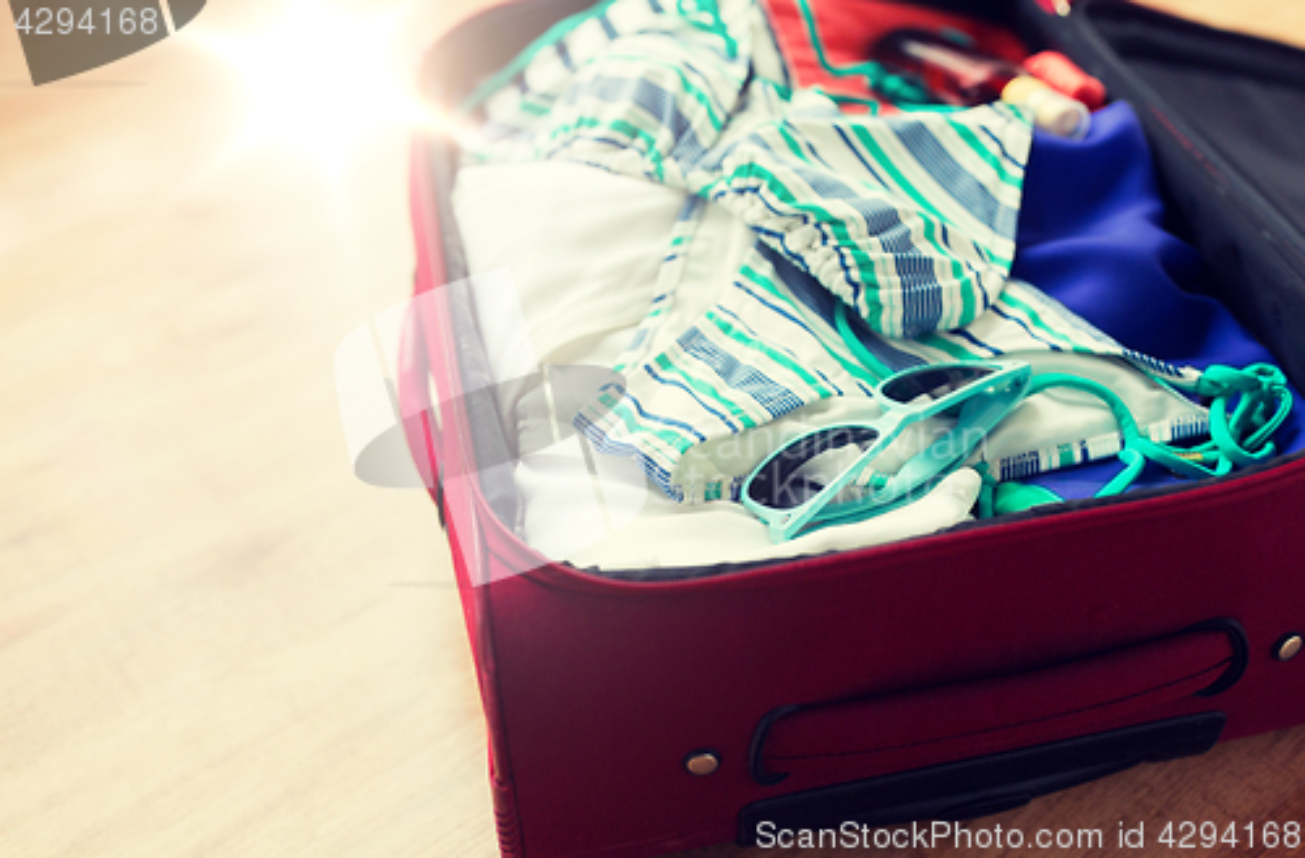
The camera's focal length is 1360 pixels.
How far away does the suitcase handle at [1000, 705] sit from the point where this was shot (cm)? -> 52.7 cm
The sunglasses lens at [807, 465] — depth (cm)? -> 58.8 cm
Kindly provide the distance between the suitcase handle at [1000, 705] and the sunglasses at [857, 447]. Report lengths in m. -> 0.127 m
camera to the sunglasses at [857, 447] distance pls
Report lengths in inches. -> 23.3 in
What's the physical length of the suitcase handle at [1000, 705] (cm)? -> 19.7 cm
